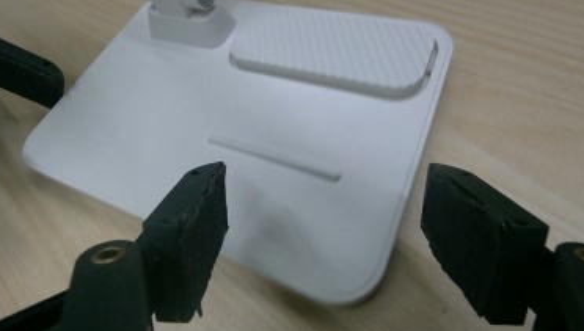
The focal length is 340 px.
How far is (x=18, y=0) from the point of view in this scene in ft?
0.872

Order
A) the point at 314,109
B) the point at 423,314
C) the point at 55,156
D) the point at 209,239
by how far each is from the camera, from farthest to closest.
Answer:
the point at 55,156
the point at 314,109
the point at 423,314
the point at 209,239

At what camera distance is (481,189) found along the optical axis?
0.246ft

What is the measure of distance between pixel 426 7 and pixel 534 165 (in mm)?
103

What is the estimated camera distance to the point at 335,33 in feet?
0.495

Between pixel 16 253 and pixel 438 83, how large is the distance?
0.182 metres

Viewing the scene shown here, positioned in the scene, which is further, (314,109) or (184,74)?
(184,74)

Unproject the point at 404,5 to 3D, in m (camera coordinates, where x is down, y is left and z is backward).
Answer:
(-0.087, -0.061, -0.184)

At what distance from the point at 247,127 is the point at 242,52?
46mm

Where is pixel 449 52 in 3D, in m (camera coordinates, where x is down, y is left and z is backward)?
(-0.044, -0.062, -0.132)

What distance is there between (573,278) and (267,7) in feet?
0.538

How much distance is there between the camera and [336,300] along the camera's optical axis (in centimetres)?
10.6

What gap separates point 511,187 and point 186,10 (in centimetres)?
15.5

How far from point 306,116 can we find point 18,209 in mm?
138

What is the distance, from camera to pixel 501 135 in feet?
0.435

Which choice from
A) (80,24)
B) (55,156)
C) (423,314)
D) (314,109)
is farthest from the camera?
(80,24)

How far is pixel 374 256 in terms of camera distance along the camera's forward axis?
0.095 meters

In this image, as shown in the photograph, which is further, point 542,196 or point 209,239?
point 542,196

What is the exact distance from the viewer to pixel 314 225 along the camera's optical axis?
10.0 cm

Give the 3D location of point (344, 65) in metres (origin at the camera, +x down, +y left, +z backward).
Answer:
(-0.040, -0.021, -0.134)

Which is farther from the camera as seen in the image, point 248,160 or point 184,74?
point 184,74

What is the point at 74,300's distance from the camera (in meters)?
0.052

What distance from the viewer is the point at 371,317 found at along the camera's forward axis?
10.8 cm
